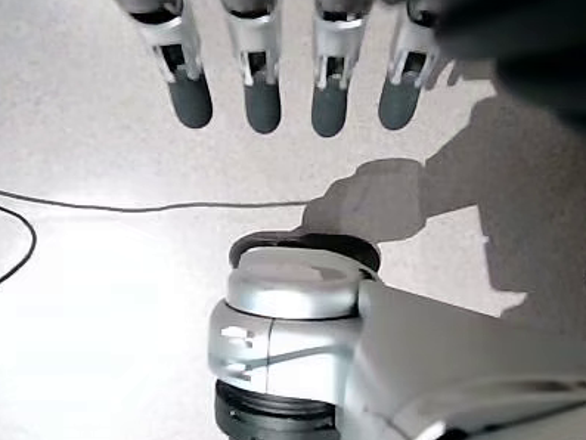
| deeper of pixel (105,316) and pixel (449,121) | pixel (449,121) |
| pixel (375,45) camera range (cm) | 68.9 |
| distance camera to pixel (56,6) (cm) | 64.1 |
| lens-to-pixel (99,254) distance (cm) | 60.0 |
